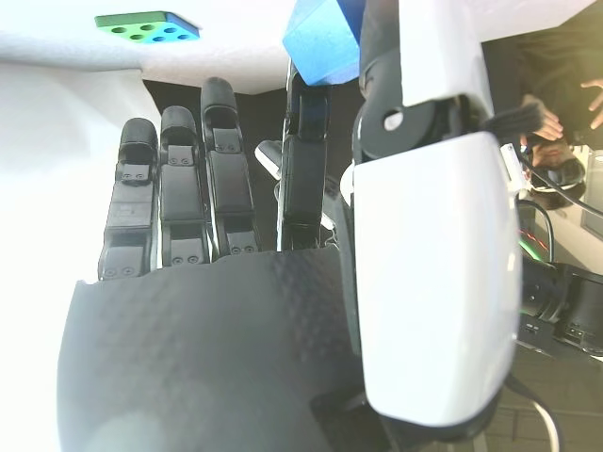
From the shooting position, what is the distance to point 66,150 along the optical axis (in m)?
0.290
